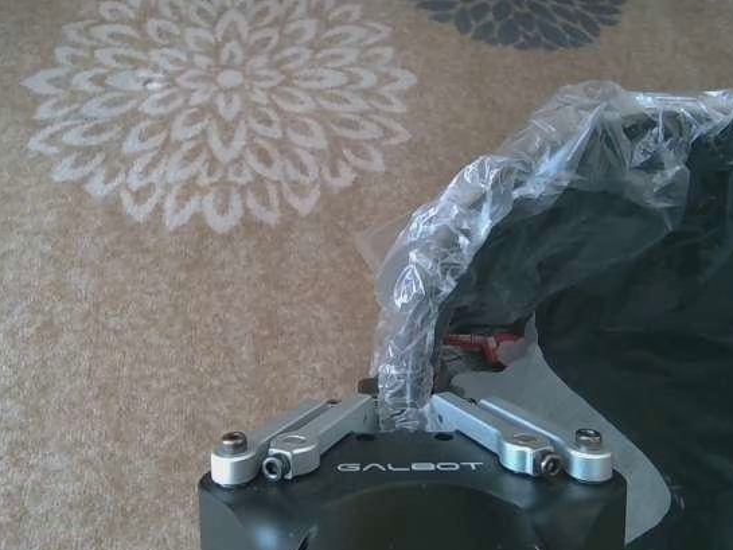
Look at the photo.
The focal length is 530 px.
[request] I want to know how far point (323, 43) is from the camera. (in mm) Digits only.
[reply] 682
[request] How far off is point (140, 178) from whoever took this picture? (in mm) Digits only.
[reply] 552
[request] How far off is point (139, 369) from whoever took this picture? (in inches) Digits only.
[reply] 17.9
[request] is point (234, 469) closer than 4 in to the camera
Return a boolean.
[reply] false
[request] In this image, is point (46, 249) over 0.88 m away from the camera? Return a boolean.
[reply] false
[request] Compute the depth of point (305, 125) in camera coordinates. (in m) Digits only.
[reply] 0.610
